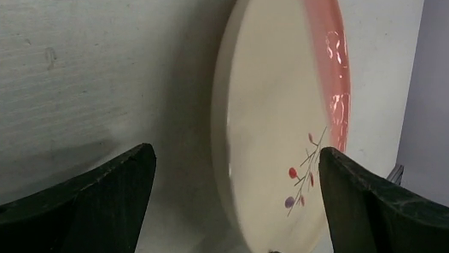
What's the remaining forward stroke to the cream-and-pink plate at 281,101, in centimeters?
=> 8.0 cm
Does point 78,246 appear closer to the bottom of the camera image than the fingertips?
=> yes
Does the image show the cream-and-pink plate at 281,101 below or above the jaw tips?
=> above
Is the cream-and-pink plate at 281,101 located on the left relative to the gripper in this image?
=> no
